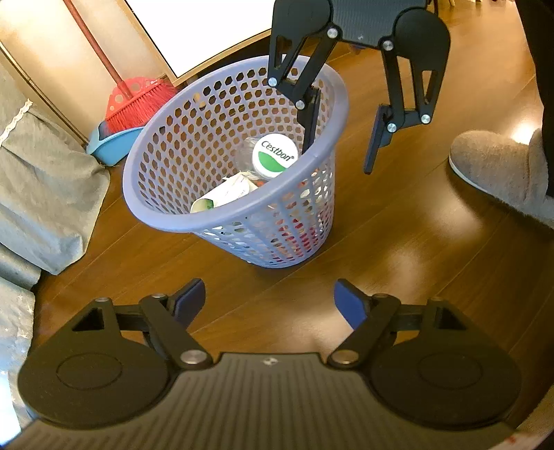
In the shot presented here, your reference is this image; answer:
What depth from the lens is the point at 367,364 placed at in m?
0.064

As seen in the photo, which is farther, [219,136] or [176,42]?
[176,42]

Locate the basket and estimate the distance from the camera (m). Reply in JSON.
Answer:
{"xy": [167, 221], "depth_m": 0.191}

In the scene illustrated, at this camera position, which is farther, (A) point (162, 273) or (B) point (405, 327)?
(A) point (162, 273)

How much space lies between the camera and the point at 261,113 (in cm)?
33.5

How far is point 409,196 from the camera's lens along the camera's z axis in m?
0.361

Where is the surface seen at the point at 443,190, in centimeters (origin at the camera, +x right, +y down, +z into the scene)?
(25.8, -5.5, 34.5)

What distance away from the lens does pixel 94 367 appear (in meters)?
0.050

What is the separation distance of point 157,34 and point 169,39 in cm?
3.7

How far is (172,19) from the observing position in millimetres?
438

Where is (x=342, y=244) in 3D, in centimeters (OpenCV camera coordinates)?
(9.4, 2.6, 36.2)

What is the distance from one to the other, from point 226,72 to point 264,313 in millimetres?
325

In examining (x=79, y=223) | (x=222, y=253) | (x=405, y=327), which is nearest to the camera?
(x=405, y=327)

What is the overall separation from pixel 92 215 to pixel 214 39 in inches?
22.72

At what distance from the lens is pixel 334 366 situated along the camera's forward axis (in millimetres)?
62

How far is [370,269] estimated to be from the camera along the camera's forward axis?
33.3 cm

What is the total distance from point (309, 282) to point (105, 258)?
479 millimetres

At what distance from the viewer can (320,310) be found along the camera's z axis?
328 mm
